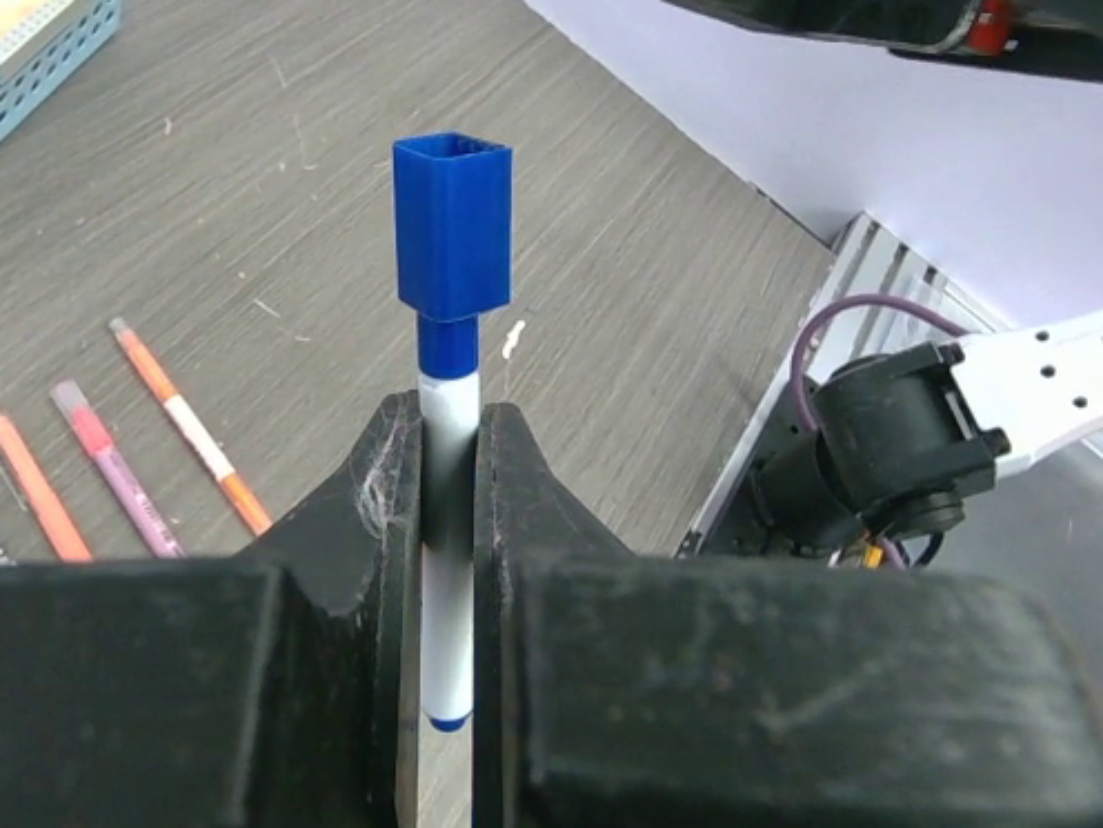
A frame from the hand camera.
deeper object, the blue cap located at column 452, row 176 vs the pen located at column 96, row 441 = the pen
true length of the blue cap located at column 452, row 176 = 3.3 centimetres
the pen located at column 96, row 441 → the blue cap located at column 452, row 176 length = 35.2 centimetres
the blue cap located at column 452, row 176 grip opening = 1.5 centimetres
